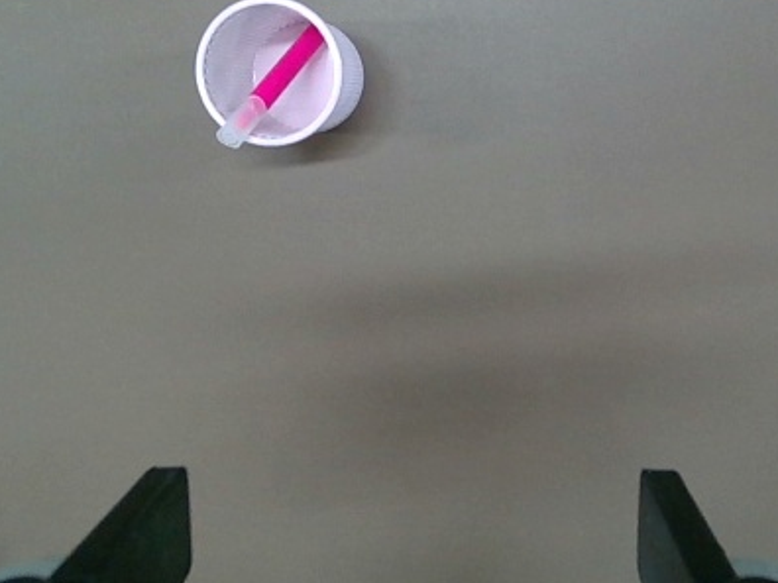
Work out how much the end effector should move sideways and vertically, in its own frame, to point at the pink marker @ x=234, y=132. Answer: 12.7 centimetres left and 7.6 centimetres up
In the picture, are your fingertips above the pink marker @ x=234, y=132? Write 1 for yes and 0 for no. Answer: 0
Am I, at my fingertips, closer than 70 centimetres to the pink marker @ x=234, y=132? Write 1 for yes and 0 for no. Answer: 1
